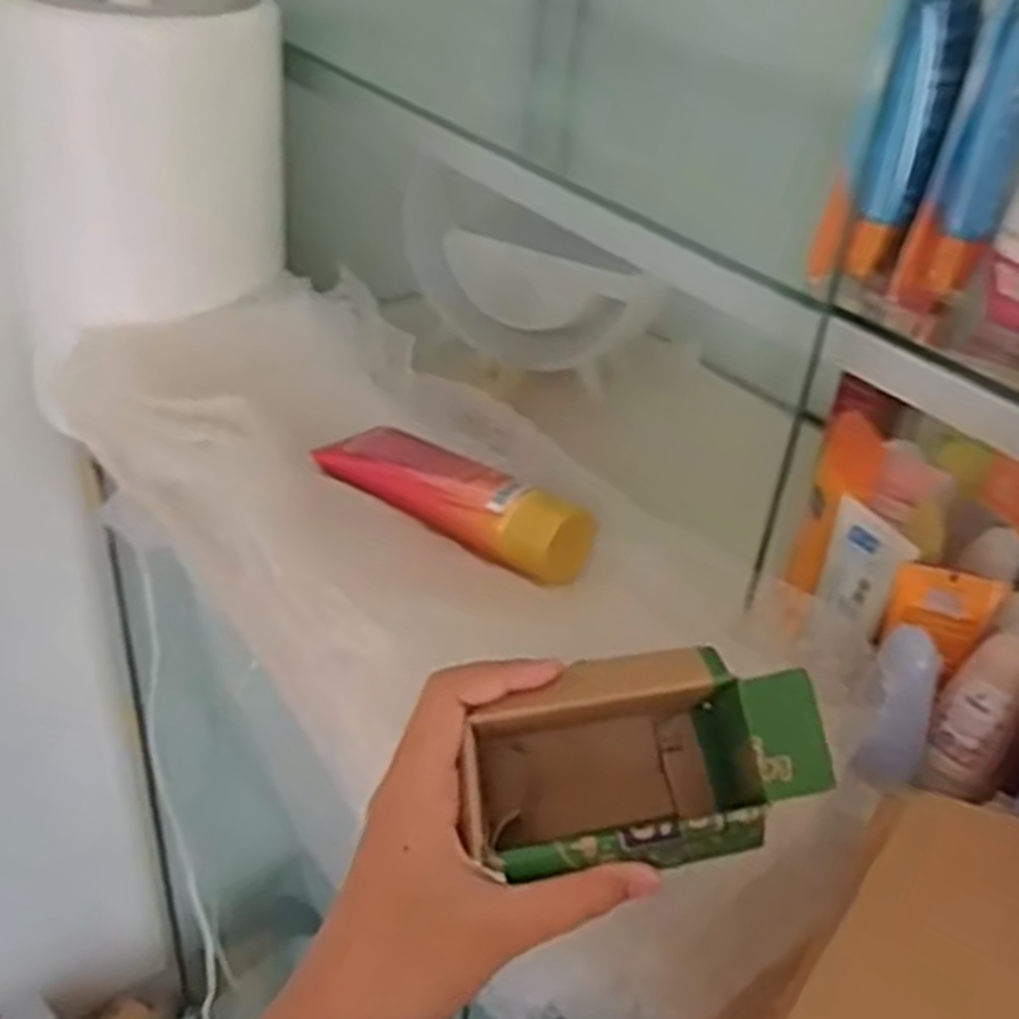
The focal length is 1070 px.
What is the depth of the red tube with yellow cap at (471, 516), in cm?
63.2
